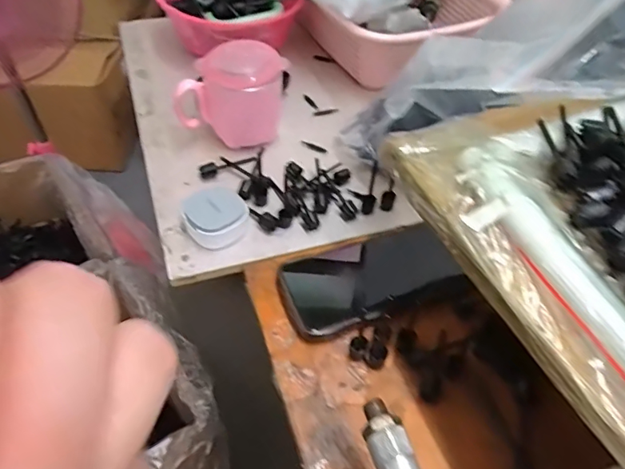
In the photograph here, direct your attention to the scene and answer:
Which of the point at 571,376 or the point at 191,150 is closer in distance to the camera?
the point at 571,376

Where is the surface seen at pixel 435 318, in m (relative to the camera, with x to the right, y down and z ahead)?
(0.101, 0.069, 0.408)

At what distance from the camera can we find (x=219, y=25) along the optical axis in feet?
1.970

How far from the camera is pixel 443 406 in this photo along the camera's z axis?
36.0 centimetres

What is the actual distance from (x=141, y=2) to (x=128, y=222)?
83.6 cm

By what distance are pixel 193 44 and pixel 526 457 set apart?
575 mm

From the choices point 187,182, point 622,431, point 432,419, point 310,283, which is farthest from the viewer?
point 187,182

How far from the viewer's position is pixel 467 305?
16.16 inches

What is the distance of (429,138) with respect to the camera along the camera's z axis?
349mm

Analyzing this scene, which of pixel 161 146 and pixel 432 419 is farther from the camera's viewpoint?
pixel 161 146

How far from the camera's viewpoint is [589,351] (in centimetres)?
23.6

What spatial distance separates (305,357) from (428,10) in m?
0.532

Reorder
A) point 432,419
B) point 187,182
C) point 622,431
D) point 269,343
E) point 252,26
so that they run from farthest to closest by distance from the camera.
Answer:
1. point 252,26
2. point 187,182
3. point 269,343
4. point 432,419
5. point 622,431

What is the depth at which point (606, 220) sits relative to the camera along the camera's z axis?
0.275 metres

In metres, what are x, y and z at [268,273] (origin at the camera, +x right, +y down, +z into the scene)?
(-0.038, 0.034, 0.438)

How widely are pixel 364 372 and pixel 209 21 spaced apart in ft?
1.491

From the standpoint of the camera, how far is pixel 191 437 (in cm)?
59.4

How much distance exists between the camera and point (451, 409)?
1.176 ft

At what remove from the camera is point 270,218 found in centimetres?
47.2

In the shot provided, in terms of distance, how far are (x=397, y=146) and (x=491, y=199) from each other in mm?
82

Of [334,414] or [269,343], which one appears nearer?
[334,414]

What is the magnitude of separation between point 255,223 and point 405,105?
178mm

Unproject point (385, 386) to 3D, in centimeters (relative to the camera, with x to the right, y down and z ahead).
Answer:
(5.5, 11.4, 37.4)
